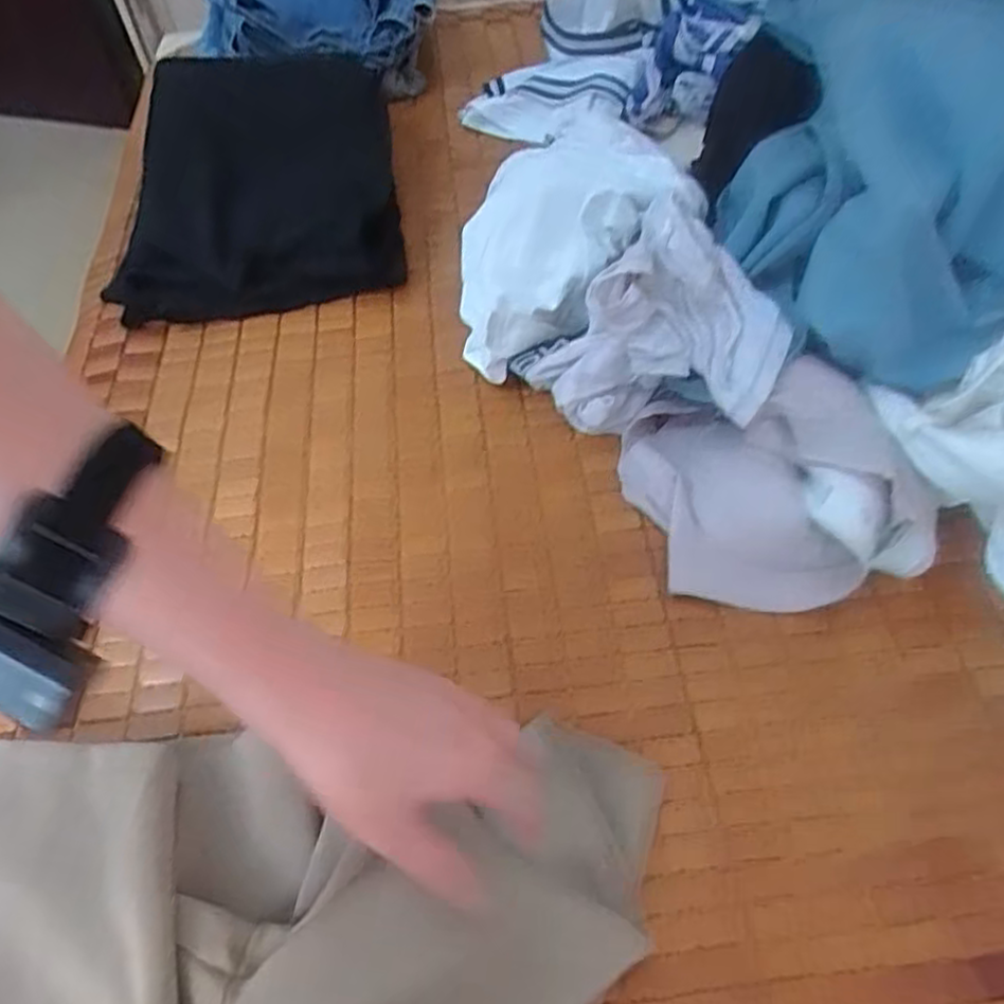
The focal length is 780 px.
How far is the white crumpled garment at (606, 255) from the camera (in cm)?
60.5
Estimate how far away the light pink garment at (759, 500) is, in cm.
51.2
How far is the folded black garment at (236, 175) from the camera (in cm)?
76.2
